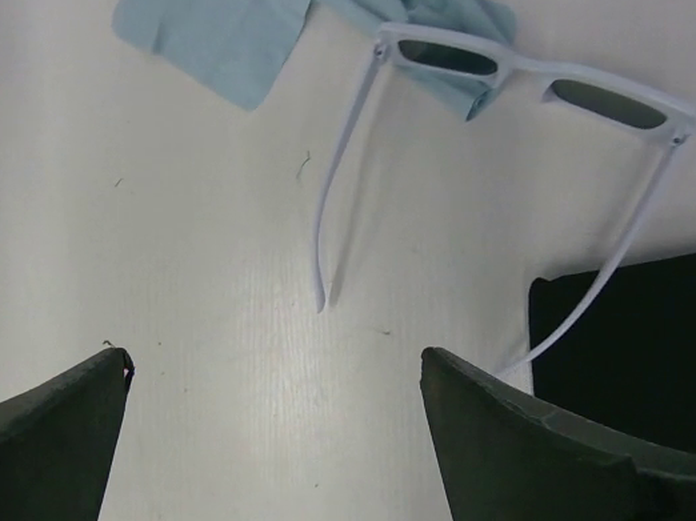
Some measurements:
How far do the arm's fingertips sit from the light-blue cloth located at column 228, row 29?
25.3 centimetres

